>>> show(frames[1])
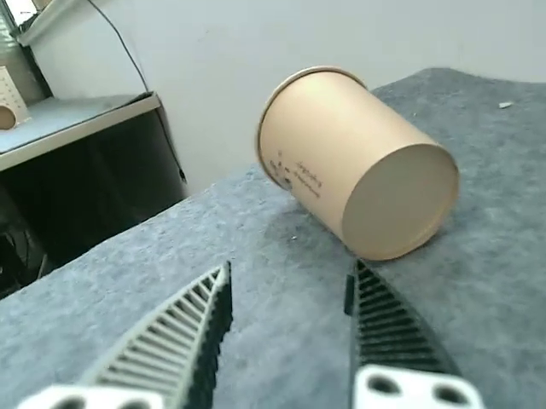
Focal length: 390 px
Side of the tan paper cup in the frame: right.
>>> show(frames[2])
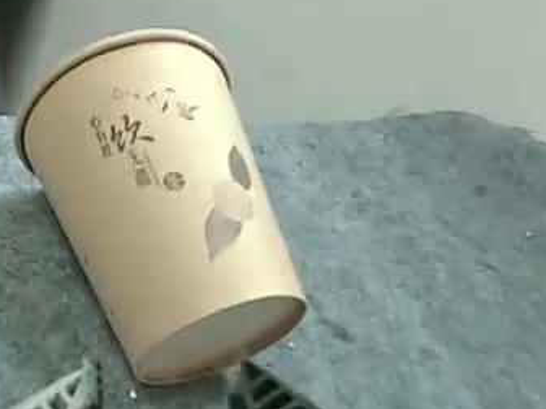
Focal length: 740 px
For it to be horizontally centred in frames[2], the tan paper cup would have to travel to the right.
